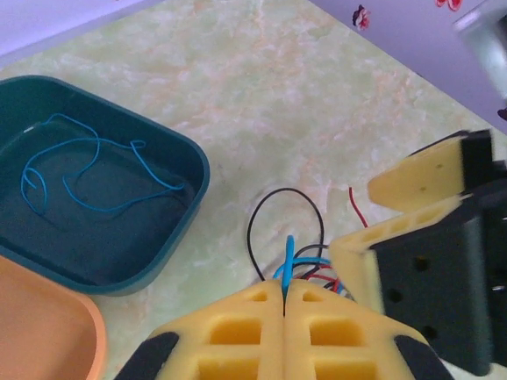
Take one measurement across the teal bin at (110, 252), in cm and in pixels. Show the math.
Actual span ≈ 17.0 cm
Opposite edges: (42, 274), (117, 105)
Apparent span = √((117 - 42)² + (274 - 105)²) = 185 px
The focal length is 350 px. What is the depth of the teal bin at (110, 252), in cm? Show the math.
Distance from the camera = focal length · actual span / apparent span = 350 · 17.0 / 185 = 32.2 cm
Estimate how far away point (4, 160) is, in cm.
36.2
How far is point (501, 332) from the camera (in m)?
0.12
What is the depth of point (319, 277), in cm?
35.4
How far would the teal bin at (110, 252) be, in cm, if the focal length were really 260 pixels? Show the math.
Distance from the camera = focal length · actual span / apparent span = 260 · 17.0 / 185 = 23.9 cm
